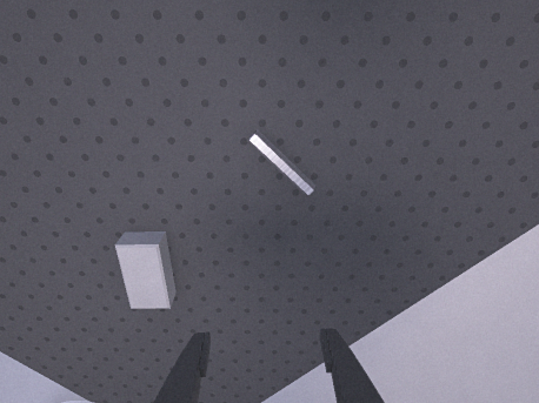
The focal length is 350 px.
| the driver bit depth | 0.20 m |
| end effector lateral offset to the block | left: 0.07 m |
| finger alignment to the driver bit | right: 0.01 m / up: 0.03 m |
| point (97, 35) left or right of hand | left |
| sideways alignment to point (403, 338) | right: 0.11 m |
